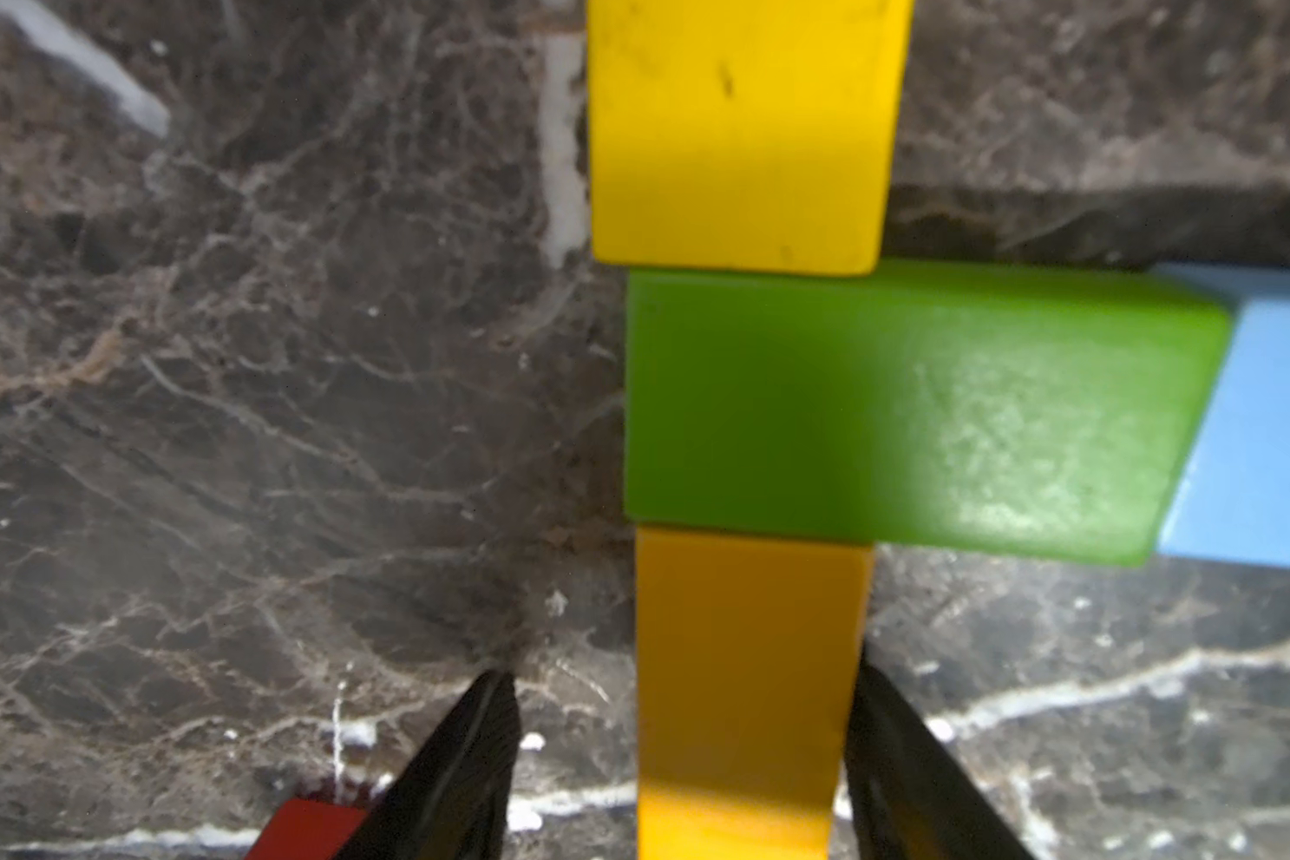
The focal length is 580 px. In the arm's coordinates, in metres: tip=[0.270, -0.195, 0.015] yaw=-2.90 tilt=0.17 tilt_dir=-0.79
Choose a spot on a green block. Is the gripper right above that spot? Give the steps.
Green block: at (975, 408)
Spot straight below the gripper: (670, 692)
Gap right in the image: about 0.033 m
Gap up in the image: about 0.054 m
Image right, in the arm's axes = (cos(yaw), sin(yaw)) = (cos(-2.90), sin(-2.90)) = (-0.971, -0.239)
Image up, in the arm's axes = (-sin(yaw), cos(yaw)) = (0.239, -0.971)
Move = gap right * image right + gap up * image up = 0.033 * (-0.971, -0.239) + 0.054 * (0.239, -0.971) = (-0.019, -0.060) m
Goal = tip + move = (0.270, -0.195) + (-0.019, -0.060) = (0.251, -0.255) m
Length of the move = sqrt((-0.019)^2 + (-0.060)^2) = 0.063 m
Lined up (within 0.02 m)? 0.063 >= 0.02, so no
